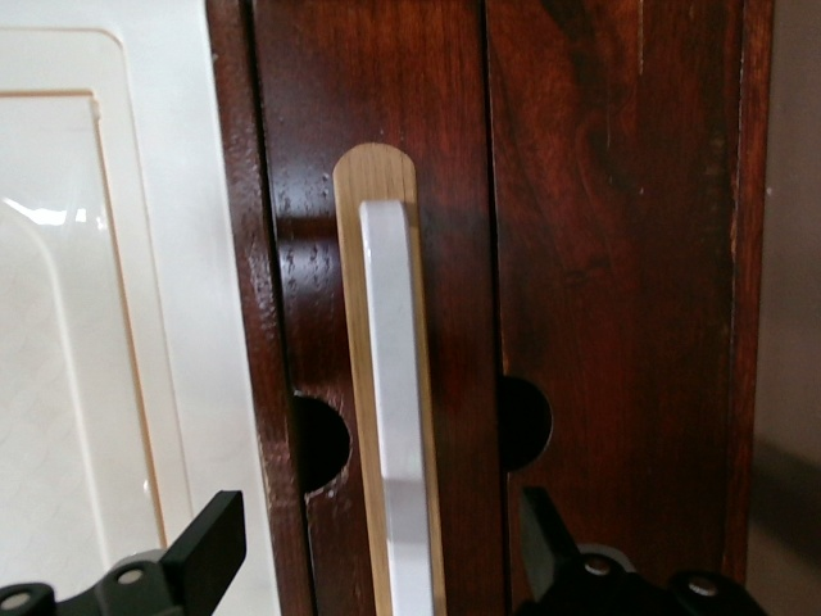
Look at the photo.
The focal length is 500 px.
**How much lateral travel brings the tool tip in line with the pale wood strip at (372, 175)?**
Should be 0.1 inches to the left.

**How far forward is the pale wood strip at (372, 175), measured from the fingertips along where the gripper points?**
1.0 inches more.

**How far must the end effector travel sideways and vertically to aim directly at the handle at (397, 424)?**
0.3 inches to the right and 0.7 inches up should do it.

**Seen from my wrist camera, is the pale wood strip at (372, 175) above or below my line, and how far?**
Go 3.9 inches up.

